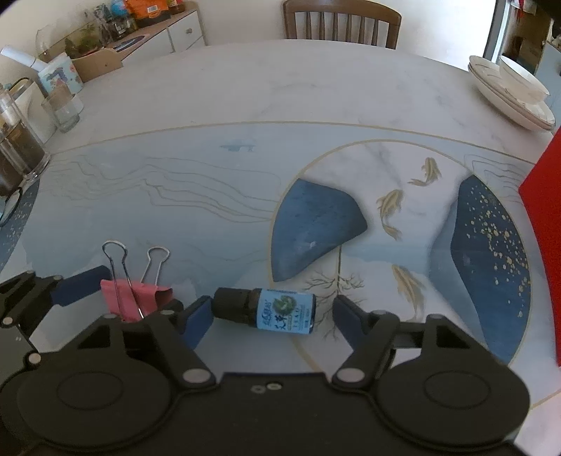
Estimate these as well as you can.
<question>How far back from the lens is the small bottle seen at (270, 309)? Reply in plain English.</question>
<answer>0.132 meters, roughly.</answer>
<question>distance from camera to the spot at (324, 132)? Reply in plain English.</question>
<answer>0.249 meters.</answer>
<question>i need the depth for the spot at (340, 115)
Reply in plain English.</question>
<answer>Somewhere near 0.263 meters.</answer>
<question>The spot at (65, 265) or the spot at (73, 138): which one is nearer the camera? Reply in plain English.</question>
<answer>The spot at (65, 265).</answer>
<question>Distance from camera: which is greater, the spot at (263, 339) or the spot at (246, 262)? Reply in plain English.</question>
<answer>That's the spot at (246, 262).</answer>
